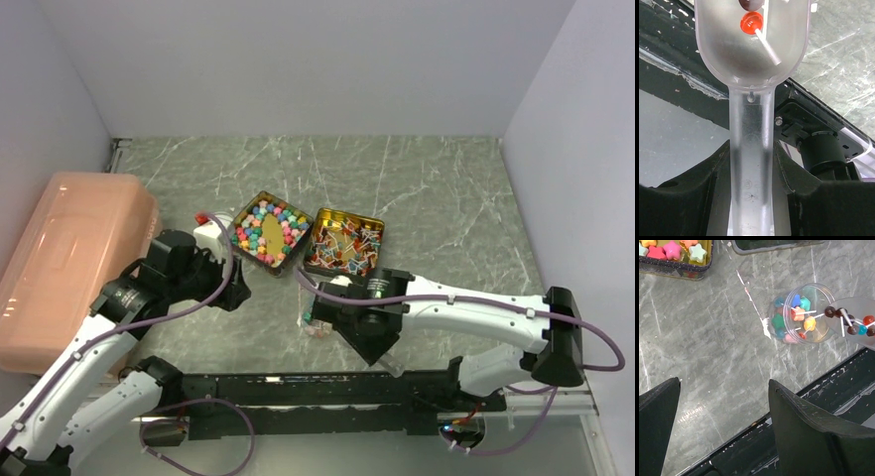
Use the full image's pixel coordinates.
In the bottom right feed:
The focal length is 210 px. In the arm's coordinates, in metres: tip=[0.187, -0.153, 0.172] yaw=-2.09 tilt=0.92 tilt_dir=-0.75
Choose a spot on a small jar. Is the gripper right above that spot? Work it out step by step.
Small jar: at (799, 313)
Where the gripper would land: (695, 370)
Offset right in the image ≈ 0.136 m
Offset up in the image ≈ 0.080 m
Image right, in the arm's axes = (cos(yaw), sin(yaw)) = (cos(-2.09), sin(-2.09)) = (-0.496, -0.868)
Image up, in the arm's axes = (-sin(yaw), cos(yaw)) = (0.868, -0.496)
Move = offset right × image right + offset up × image up = 0.136 × (-0.496, -0.868) + 0.080 × (0.868, -0.496) = (0.002, -0.158) m
New position = tip + move = (0.187, -0.153) + (0.002, -0.158) = (0.189, -0.311) m
Distance to move = √(0.002² + (-0.158)²) = 0.158 m
Lined up (within 0.02 m)? 0.158 ≥ 0.02, so no
